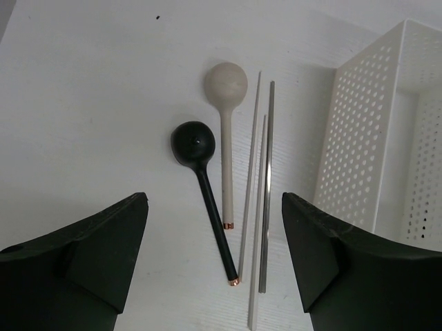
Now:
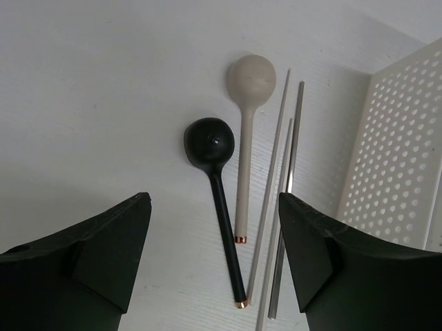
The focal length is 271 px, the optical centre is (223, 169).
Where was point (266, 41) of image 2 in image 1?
[237, 47]
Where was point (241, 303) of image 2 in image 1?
[233, 281]
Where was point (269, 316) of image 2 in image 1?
[260, 291]
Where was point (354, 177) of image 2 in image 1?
[326, 163]
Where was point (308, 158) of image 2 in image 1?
[283, 149]
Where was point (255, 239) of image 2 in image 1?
[241, 225]
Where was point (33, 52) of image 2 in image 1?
[33, 78]
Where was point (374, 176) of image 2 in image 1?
[340, 160]
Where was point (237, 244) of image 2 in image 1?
[225, 230]
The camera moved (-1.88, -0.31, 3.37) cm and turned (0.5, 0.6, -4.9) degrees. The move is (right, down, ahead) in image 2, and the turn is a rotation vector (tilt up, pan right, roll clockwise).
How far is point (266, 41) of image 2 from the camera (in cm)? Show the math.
Same point in image 1: (237, 47)
Lens distortion: small
Without the rotation = (237, 47) rotated by (-0.5, -0.6, 4.9) degrees = (244, 51)
Parallax in x = 244 - 266 = -22 px
Pixels from centre = 244 - 223 = 21 px
Depth = (focal length * move right - pixels from centre * move ahead) / parallax = (271 * (-1.88) - 21 * 3.37) / (-22) = (-509.48 - 70.77) / (-22) = -580.25 / (-22) = 26.4 cm
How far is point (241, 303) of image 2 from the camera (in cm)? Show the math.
Same point in image 1: (233, 281)
Lens distortion: small
Without the rotation = (233, 281) rotated by (-0.5, -0.6, 4.9) degrees = (220, 284)
Parallax in x = 220 - 241 = -21 px
Pixels from centre = 220 - 223 = -3 px
Depth = (focal length * move right - pixels from centre * move ahead) / parallax = (271 * (-1.88) - (-3) * 3.37) / (-21) = (-509.48 - (-10.11)) / (-21) = -499.37 / (-21) = 23.8 cm
